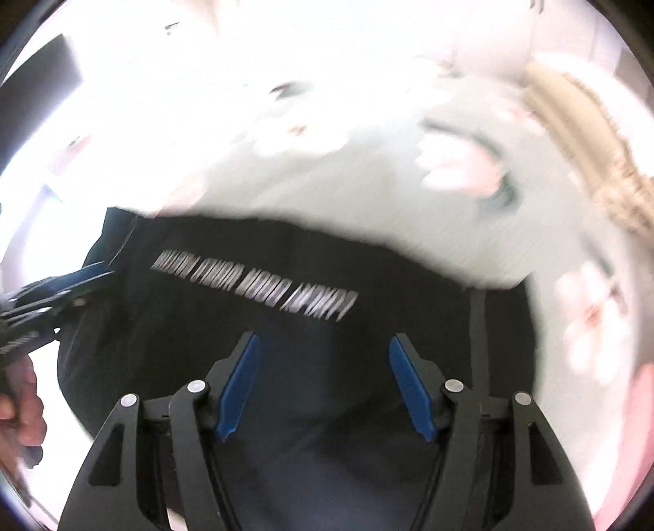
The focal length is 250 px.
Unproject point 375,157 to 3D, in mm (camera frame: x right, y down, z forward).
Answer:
(73, -160, 328)

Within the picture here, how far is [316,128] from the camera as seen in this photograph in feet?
1.22

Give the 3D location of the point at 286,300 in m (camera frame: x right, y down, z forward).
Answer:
(-0.028, 0.023, 0.184)

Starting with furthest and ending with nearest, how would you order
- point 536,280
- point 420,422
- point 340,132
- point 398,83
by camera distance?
point 398,83 → point 340,132 → point 536,280 → point 420,422

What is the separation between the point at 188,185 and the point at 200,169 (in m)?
0.04

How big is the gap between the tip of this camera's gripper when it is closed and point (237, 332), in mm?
81

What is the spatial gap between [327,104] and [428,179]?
27.1 centimetres

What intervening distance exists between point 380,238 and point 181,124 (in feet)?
1.83

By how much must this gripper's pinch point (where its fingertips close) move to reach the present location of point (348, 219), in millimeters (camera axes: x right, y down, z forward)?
(25, -92, 148)

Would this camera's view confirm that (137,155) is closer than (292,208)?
No

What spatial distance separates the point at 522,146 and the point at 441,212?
0.33 metres

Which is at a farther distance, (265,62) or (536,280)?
(265,62)

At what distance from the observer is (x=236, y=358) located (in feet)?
0.30

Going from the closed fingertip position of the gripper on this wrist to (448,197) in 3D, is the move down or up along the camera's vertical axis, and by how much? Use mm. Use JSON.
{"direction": "up", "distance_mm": 130}

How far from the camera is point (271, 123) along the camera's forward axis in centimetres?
39.8

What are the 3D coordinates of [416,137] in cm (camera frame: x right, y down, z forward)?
(15.0, -21.7, 35.1)

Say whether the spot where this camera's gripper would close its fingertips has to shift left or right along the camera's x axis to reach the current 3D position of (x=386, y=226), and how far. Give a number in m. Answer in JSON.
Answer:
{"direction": "right", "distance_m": 0.067}

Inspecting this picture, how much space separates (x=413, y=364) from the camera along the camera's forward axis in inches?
3.46

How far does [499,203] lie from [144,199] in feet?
1.85

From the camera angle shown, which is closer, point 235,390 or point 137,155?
point 235,390

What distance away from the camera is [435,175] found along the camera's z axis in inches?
12.02

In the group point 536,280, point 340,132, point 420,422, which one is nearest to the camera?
point 420,422

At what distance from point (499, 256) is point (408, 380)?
0.780 feet

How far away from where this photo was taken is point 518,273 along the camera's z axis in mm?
229

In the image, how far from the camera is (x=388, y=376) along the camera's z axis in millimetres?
152

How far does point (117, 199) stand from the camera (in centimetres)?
35.8

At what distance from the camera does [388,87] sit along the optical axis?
457 millimetres
